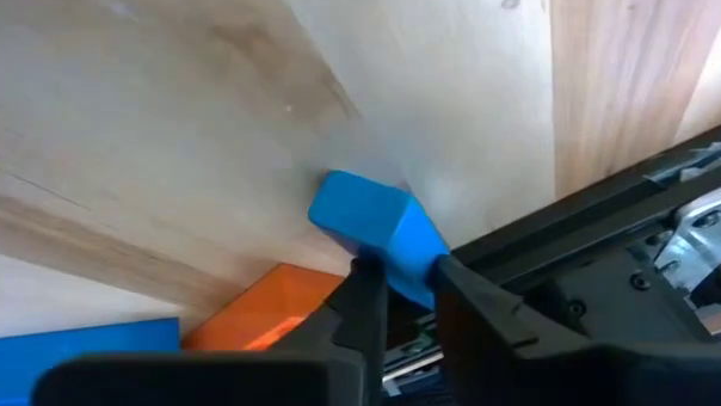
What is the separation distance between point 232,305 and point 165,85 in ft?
0.28

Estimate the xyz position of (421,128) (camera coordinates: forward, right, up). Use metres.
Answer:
(0.089, 0.014, 0.017)

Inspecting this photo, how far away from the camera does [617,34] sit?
80mm

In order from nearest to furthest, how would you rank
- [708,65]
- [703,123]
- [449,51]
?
[449,51], [708,65], [703,123]

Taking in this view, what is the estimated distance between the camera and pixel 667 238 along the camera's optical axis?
0.426 ft

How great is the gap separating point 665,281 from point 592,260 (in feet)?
0.07

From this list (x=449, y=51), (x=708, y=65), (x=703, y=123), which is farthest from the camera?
(x=703, y=123)

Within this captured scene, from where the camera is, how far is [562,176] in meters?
0.12

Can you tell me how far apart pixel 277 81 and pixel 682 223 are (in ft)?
0.45

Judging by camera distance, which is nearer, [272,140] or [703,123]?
[272,140]

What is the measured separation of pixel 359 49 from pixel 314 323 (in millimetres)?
49

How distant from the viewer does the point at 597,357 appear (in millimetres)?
36

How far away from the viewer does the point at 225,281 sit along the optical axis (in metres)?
0.12

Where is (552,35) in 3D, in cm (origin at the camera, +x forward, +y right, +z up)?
(7.6, 3.9, 3.4)

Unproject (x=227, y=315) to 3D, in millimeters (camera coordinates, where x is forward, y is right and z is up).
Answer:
(132, -45, -38)

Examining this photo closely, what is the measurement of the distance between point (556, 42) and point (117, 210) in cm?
10.0

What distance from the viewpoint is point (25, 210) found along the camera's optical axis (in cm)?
8.0

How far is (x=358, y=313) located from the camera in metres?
0.07

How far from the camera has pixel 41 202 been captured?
7.9 cm

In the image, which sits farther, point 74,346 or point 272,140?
point 74,346

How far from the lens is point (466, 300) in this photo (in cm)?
7.5

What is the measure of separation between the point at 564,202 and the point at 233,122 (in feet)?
0.37

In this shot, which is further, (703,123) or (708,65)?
(703,123)
